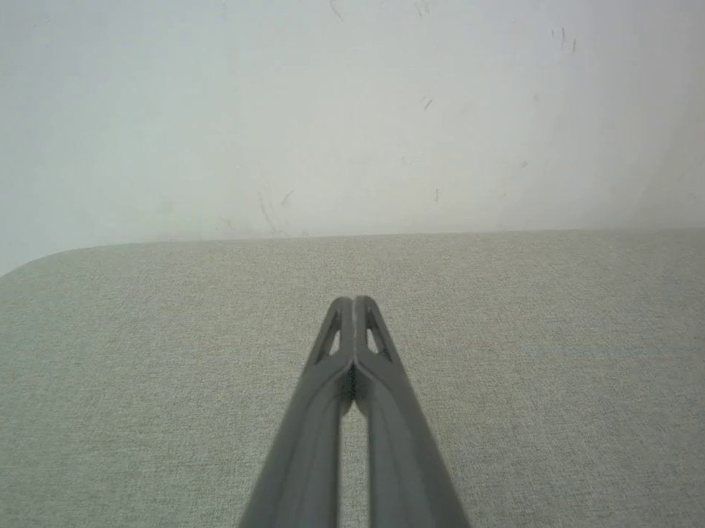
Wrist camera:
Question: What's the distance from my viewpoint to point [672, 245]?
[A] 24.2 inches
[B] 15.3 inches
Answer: B

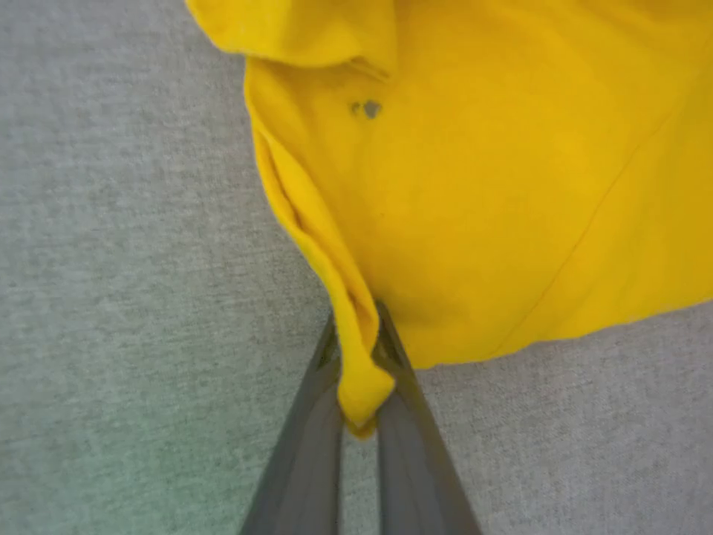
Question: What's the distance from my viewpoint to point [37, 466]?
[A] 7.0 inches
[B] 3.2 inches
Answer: B

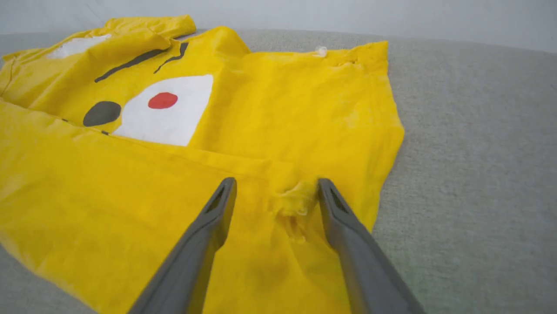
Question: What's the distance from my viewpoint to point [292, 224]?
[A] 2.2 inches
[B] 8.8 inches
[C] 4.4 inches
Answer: C

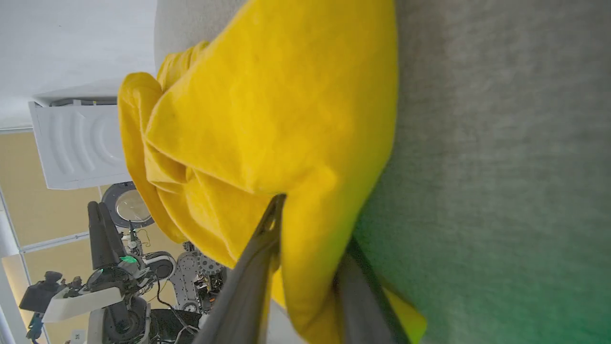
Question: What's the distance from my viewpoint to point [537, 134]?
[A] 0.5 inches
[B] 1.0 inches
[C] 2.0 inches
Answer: C

